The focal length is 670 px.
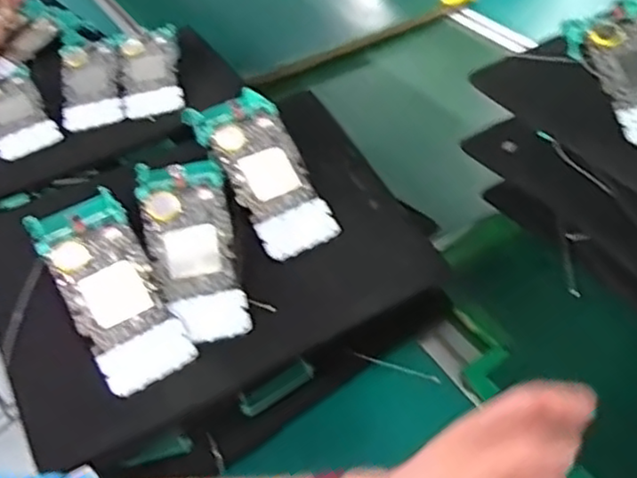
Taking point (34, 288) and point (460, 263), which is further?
point (460, 263)

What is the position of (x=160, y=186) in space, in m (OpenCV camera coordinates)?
(-0.132, -0.044, 0.559)

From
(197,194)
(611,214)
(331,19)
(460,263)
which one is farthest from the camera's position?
(331,19)

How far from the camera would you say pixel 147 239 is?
0.547 m

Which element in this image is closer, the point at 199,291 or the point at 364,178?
the point at 199,291

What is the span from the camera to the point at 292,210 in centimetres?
58.9

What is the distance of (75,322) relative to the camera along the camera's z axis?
51.4 cm

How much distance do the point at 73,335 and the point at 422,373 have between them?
0.991 feet

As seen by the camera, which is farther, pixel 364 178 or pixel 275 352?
pixel 364 178

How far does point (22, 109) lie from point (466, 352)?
22.85 inches

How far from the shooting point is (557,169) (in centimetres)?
66.9

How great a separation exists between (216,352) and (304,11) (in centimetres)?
103.8

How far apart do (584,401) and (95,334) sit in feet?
1.156

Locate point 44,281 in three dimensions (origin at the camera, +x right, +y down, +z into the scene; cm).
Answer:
(-21.5, 3.4, 52.8)

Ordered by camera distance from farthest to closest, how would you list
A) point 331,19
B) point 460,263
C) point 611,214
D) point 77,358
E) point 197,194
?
point 331,19, point 460,263, point 611,214, point 197,194, point 77,358

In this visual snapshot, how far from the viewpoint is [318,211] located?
0.596 meters

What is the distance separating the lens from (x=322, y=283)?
1.862 ft

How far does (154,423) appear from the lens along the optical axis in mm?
491

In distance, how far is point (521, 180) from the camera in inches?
27.12

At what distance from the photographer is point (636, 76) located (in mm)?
562

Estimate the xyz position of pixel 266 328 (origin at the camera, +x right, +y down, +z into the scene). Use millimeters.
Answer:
(-42, 73, 542)

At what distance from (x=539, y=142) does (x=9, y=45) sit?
871 mm

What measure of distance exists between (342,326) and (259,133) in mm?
190
